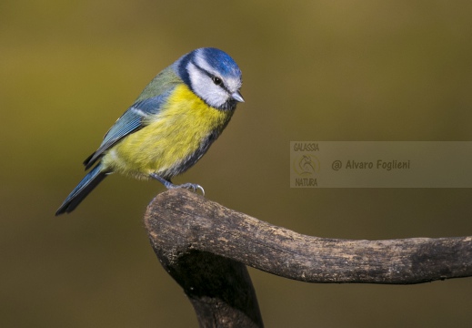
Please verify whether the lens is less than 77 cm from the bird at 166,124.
Yes.
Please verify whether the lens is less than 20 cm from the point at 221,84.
No.
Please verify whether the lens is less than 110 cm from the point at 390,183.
Yes.
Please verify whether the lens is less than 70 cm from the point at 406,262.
Yes.
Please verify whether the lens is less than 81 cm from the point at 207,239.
Yes.
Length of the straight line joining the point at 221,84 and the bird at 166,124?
Straight line: 3.0 cm.
